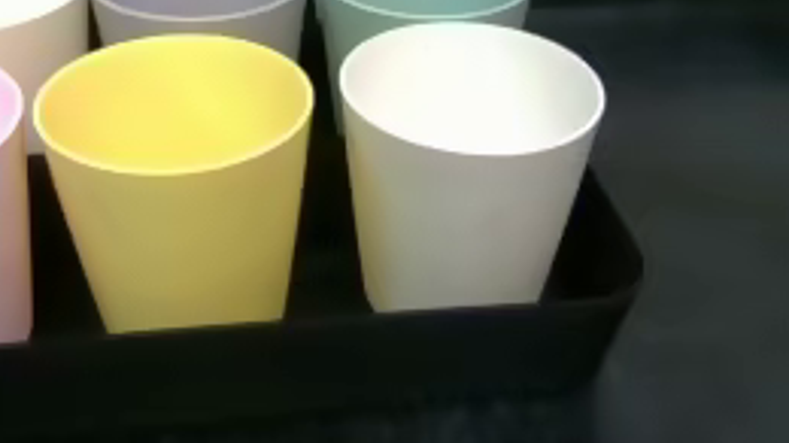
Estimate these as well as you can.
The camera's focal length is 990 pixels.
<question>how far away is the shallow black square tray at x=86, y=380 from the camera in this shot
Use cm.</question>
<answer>approximately 27.8 centimetres</answer>
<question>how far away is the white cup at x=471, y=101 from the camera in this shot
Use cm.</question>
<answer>approximately 34.6 centimetres</answer>
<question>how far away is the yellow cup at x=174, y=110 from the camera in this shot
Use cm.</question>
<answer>approximately 33.2 centimetres</answer>
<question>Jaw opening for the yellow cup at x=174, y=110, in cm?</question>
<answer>approximately 6.8 centimetres</answer>
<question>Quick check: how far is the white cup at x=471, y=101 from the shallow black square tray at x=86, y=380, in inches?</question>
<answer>approximately 6.3 inches</answer>
